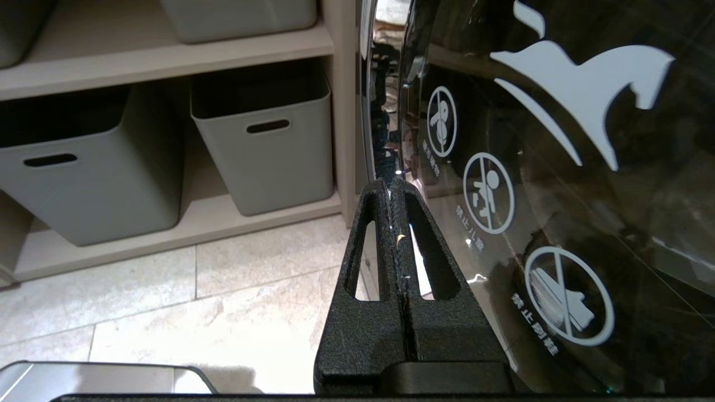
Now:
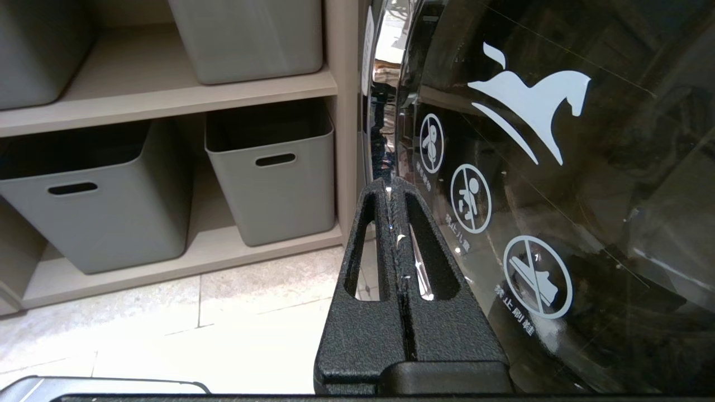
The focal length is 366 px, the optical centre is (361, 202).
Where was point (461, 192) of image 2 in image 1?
[476, 184]
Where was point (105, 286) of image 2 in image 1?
[98, 258]
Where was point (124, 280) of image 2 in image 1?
[117, 252]
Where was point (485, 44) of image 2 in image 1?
[516, 3]
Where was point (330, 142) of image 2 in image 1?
[327, 106]
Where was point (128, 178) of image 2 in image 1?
[110, 148]
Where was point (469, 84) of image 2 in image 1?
[492, 54]
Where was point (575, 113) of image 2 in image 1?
[642, 104]
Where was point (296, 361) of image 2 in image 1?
[296, 332]
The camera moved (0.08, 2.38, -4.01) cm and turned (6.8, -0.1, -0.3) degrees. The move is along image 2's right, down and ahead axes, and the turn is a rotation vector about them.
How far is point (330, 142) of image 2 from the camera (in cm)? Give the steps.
Same point in image 1: (327, 106)
Lens distortion: small
Corrected for the turn = (327, 106) rotated by (-6.8, 0.1, 0.3) degrees = (329, 151)
Disparity in y = 151 − 142 = 9 px, too small to triangulate
Depth ≈ 74.0 cm
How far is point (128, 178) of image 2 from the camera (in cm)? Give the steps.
Same point in image 1: (110, 148)
Lens distortion: small
Corrected for the turn = (110, 148) rotated by (-6.8, 0.1, 0.3) degrees = (114, 191)
Disparity in x = 114 − 128 = -14 px
Pixels from centre = 114 − 361 = -247 px
Depth = (focal length × move right − pixels from centre × move ahead) ÷ disparity = (366 × 0.08 − (-247) × (-4.01)) ÷ (-14) = (29.28 − 990.47) ÷ (-14) = -961.19 ÷ (-14) = 68.7 cm
